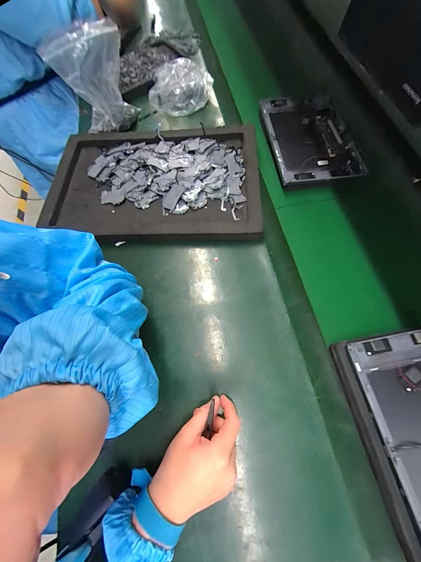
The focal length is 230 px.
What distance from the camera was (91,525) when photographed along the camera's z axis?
9.40 inches

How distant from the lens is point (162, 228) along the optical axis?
0.400 m

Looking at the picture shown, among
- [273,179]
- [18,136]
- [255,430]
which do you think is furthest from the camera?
[18,136]

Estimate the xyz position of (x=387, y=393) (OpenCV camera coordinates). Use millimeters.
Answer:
(234, 148, 298)

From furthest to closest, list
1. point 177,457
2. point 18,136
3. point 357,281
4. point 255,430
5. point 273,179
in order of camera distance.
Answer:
1. point 18,136
2. point 273,179
3. point 357,281
4. point 255,430
5. point 177,457

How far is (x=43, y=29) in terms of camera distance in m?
0.526

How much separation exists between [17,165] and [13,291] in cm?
90.7

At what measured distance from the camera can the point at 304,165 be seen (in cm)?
44.8

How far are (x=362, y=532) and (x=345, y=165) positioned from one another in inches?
22.15

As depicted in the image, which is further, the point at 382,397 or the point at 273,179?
the point at 273,179

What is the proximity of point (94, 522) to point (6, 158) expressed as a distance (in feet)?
3.692

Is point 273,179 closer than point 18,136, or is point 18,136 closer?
point 273,179

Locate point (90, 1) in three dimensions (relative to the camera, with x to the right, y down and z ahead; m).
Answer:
(-0.279, -0.651, 0.526)

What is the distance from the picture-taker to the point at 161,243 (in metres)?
0.409

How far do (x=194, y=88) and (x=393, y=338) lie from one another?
61.6 cm

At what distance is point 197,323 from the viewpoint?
360 mm

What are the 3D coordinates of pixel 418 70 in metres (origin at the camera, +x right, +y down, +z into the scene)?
(0.418, -0.421, 0.453)

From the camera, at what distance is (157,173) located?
0.447m

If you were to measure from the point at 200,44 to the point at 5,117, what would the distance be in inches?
24.49

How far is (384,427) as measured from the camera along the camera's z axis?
28.3cm

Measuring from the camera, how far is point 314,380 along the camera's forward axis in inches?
12.47

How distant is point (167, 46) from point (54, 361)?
0.827 metres

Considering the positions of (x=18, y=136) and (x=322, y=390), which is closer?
(x=322, y=390)
